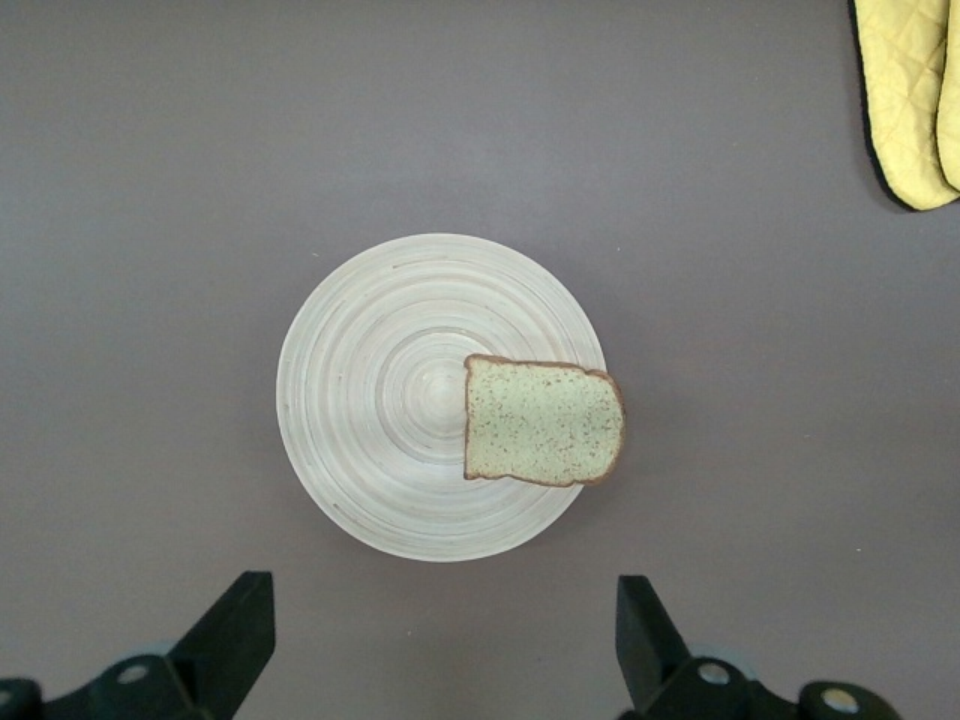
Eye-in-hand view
Prompt: What's the straight-line gap from fingertip to the plate located at [390, 437]? Report lengths in centimeters.
Response: roughly 39.5 cm

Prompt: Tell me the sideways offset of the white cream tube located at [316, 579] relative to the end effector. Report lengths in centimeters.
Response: I can't find the white cream tube in this picture.

Prompt: Would a 18 cm advance of the TCP along its approach vector fall short of the bread located at [545, 422]? Answer yes or no.
Response: yes

